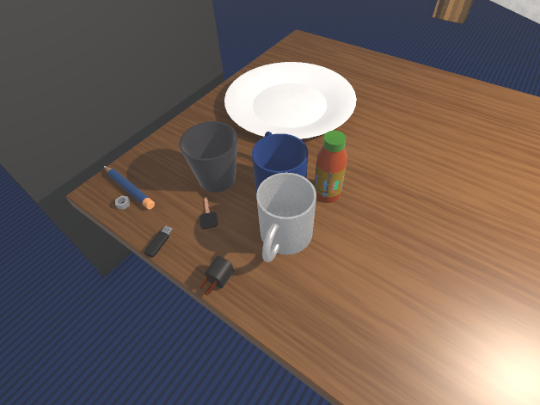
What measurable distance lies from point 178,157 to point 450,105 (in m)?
0.550

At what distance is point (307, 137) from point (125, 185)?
318 millimetres

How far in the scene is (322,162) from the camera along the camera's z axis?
471 millimetres

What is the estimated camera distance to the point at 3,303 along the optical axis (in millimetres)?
1160

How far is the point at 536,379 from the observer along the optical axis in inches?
14.72

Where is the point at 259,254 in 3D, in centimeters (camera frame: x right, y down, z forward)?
(-1.6, 7.3, 48.0)

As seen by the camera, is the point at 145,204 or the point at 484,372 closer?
the point at 484,372

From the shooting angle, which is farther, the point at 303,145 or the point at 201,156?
the point at 201,156

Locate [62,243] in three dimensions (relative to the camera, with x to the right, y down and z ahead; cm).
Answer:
(-79.4, 15.5, 129.8)

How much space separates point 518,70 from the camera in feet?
6.260

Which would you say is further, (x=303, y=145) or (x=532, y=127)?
(x=532, y=127)

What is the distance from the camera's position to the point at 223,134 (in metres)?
0.539

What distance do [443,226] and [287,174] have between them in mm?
247

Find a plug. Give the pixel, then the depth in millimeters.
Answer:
[158, 242], 489 millimeters

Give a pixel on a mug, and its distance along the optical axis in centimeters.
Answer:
(285, 202), 50.4 centimeters

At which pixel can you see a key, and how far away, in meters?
(208, 217), 0.519 meters

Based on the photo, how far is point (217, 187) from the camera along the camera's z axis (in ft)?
1.780

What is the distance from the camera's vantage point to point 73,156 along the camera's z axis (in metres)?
0.890

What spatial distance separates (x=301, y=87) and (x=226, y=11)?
2.249m

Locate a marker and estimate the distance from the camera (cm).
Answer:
[130, 188], 54.7 cm

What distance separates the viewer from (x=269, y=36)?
2.272 metres
